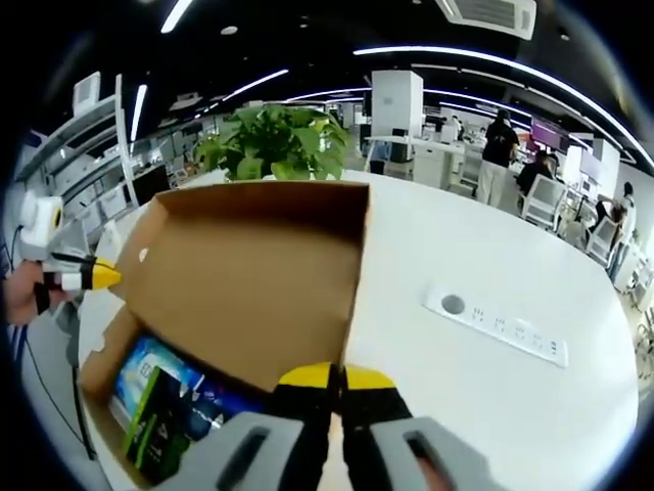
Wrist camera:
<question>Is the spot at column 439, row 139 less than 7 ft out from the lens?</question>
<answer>No.</answer>
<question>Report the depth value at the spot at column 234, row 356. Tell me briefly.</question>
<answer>0.5 ft, roughly.</answer>
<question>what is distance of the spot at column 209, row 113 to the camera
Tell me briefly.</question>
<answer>About 13.7 ft.</answer>
